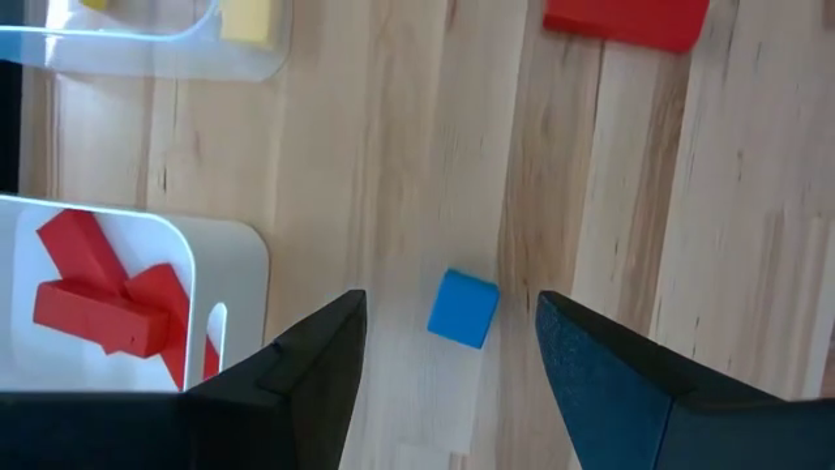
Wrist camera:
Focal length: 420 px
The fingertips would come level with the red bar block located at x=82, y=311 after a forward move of twelve centimetres.
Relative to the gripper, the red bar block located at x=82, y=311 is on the left.
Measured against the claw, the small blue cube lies right.
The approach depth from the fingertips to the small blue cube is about nine centimetres.
